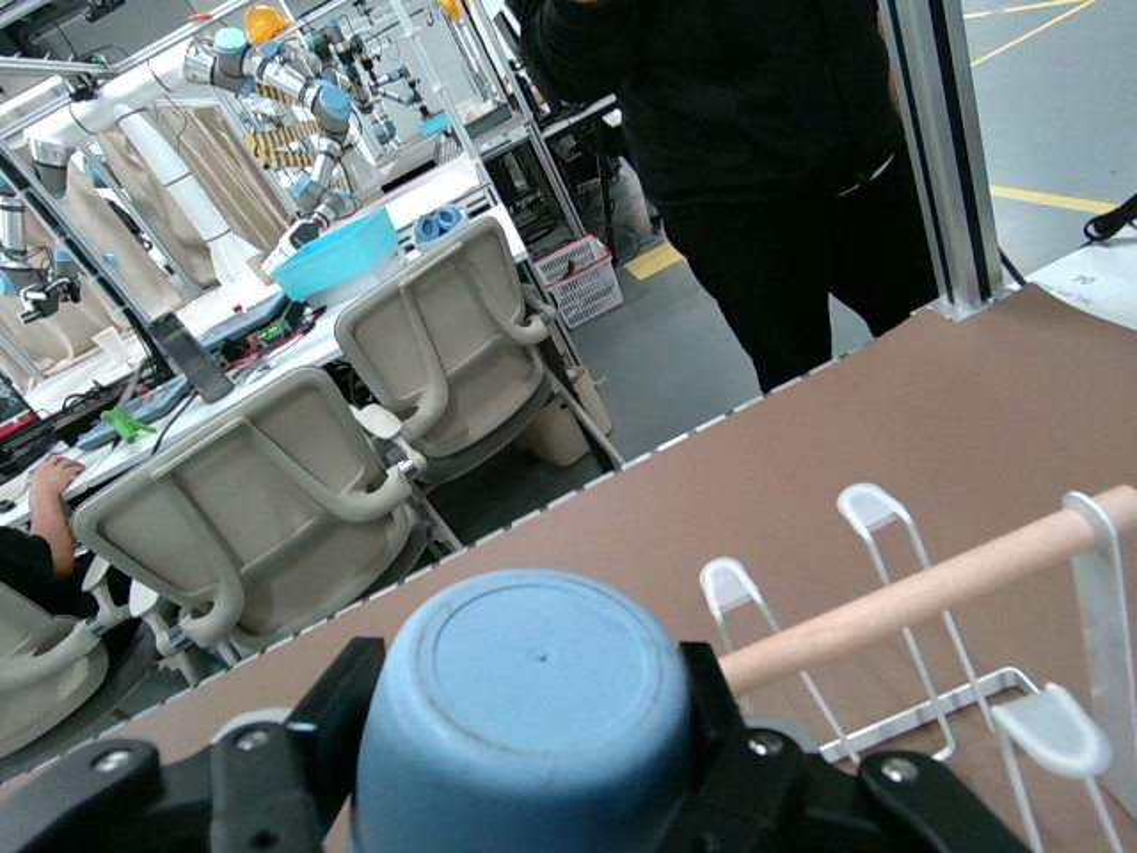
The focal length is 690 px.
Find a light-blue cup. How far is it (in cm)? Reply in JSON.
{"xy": [526, 729], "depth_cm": 11.2}
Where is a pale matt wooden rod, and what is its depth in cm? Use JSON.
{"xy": [1049, 542], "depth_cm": 20.7}
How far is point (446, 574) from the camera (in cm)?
63.1
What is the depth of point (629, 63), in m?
0.901
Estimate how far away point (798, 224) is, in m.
1.031
